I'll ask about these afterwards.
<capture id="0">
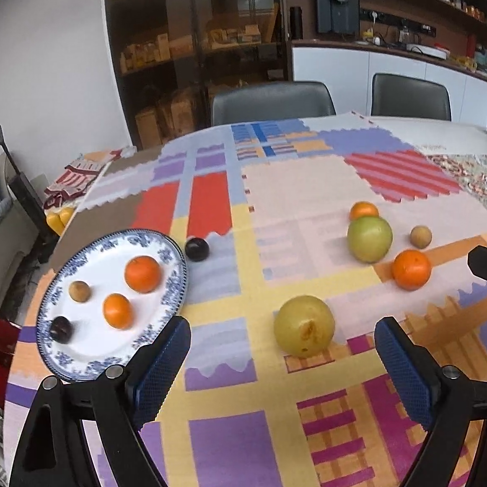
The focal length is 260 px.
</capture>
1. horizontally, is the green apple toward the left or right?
right
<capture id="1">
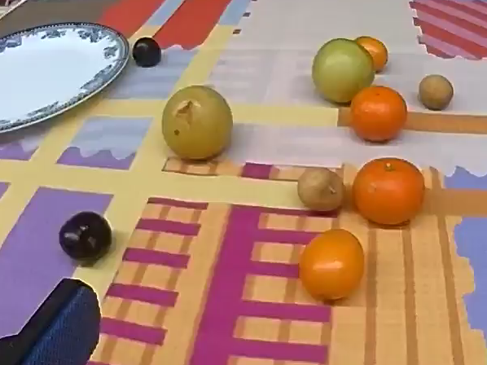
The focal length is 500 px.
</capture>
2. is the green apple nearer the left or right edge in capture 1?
right
